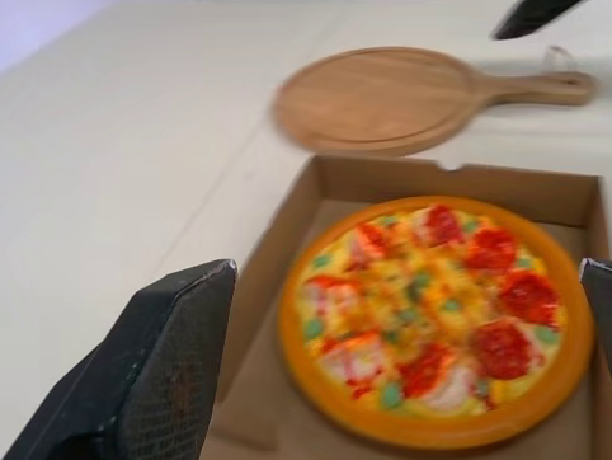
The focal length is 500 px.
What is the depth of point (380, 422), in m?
0.230
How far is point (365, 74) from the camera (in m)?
0.496
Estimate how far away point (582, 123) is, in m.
0.416
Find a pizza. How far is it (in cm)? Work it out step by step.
Pixel: (431, 315)
Edges: (315, 365), (543, 263)
Apparent size = √((543 − 315)² + (365 − 263)²) = 250 px
True size ≈ 14.0 cm
Distance = focal length × true size / apparent size = 500 × 14.0 / 250 = 28.0 cm
